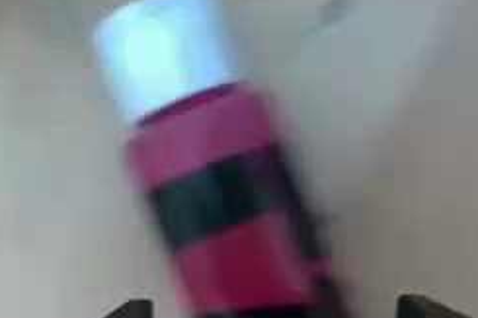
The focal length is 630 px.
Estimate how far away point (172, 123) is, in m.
0.134
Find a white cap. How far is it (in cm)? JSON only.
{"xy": [164, 45], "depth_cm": 13.5}
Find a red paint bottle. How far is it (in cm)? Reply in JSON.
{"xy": [237, 272], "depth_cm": 13.3}
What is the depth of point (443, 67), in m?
0.147
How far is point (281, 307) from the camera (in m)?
0.133
